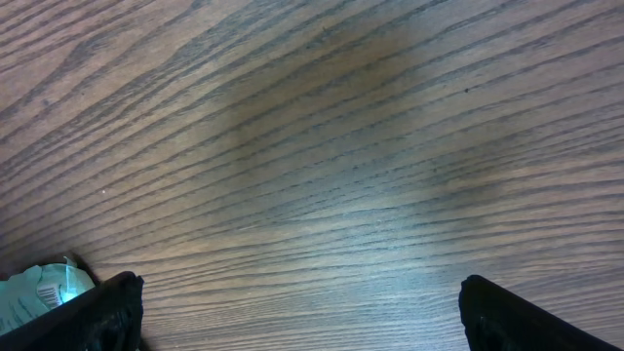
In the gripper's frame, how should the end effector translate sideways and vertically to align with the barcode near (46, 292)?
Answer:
6.8 inches left / 3.3 inches down
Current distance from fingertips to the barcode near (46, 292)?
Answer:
8.1 inches
